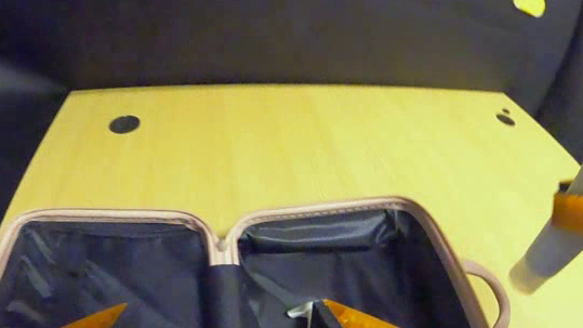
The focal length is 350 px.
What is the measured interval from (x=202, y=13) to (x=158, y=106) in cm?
19.6

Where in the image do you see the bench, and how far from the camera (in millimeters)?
(289, 138), 541 millimeters

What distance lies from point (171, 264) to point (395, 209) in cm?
24.5

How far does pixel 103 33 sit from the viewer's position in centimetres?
45.1

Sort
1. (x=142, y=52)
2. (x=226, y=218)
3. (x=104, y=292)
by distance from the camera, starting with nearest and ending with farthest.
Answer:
(x=104, y=292), (x=226, y=218), (x=142, y=52)

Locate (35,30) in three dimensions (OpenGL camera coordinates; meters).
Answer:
(-0.390, 0.239, -0.400)

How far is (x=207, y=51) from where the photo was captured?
53.3 cm

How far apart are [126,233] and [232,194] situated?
14.6 centimetres

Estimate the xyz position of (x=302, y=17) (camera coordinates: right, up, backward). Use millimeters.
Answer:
(25, 263, -517)

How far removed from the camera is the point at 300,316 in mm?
304

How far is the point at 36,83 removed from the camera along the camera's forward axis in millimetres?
485

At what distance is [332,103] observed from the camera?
63.8 cm

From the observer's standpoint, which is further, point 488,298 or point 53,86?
point 53,86

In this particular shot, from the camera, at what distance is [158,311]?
0.908ft

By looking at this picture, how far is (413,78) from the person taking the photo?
2.175 feet

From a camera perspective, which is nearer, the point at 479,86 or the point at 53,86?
the point at 53,86

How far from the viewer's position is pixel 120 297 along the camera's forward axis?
0.281 m

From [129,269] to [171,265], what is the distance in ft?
0.143
